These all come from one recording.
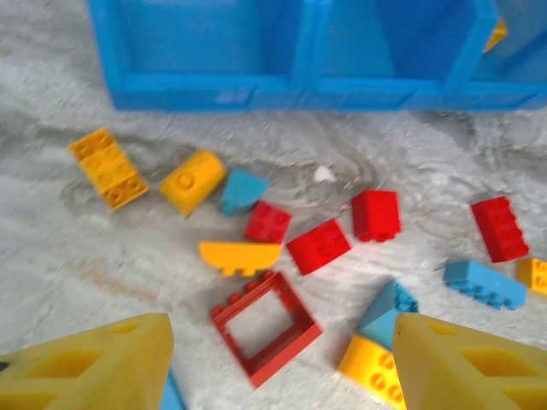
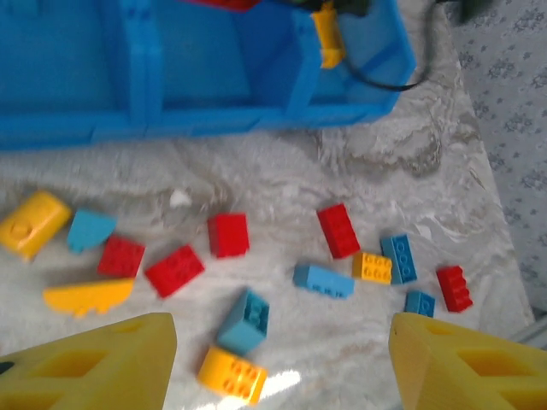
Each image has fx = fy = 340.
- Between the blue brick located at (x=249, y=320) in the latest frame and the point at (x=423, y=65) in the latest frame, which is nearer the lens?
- the blue brick located at (x=249, y=320) in the latest frame
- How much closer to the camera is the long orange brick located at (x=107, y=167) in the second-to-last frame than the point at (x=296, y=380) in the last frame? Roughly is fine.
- 10 centimeters
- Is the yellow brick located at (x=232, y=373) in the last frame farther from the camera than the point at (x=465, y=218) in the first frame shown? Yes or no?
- no
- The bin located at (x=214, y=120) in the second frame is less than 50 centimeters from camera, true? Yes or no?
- yes
